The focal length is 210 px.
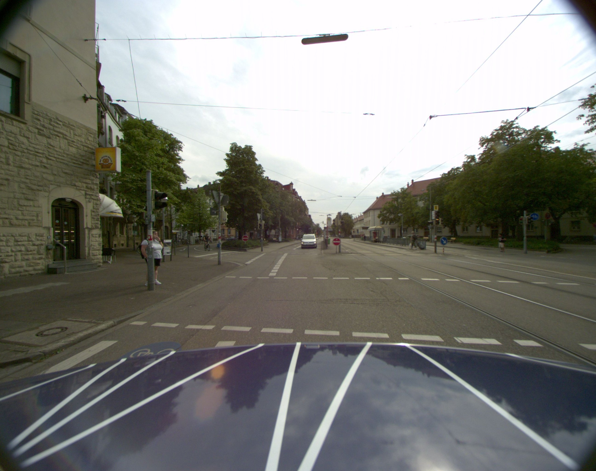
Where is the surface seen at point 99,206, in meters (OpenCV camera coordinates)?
(-8.99, -1.41, 9.41)

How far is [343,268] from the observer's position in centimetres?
1016

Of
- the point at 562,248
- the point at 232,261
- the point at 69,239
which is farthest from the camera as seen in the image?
the point at 562,248

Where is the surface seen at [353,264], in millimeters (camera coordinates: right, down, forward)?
(3002, 1452, 11503)

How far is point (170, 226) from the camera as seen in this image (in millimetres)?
39669

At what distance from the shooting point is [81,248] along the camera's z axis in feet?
27.9

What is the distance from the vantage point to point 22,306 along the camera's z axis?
473 cm

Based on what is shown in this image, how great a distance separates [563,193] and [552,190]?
3.57 metres

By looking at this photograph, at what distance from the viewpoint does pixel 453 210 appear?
31.9 meters

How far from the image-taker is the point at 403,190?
60.8 m

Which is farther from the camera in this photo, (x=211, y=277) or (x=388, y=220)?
(x=388, y=220)

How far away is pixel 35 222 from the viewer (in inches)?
280

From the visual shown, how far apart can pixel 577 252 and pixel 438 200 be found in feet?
66.4

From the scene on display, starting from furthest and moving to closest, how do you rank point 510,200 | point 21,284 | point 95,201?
point 510,200
point 95,201
point 21,284

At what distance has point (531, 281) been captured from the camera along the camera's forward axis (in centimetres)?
703

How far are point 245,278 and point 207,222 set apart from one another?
1507 inches

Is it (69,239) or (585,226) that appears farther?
(585,226)

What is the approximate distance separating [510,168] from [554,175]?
2.92 metres

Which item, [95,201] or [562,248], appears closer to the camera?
[95,201]

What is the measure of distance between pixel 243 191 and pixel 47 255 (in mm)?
18422

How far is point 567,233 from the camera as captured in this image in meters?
35.6

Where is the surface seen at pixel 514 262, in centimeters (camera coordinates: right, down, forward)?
(1220, 142, 1185)

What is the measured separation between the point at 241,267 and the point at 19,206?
25.6 ft
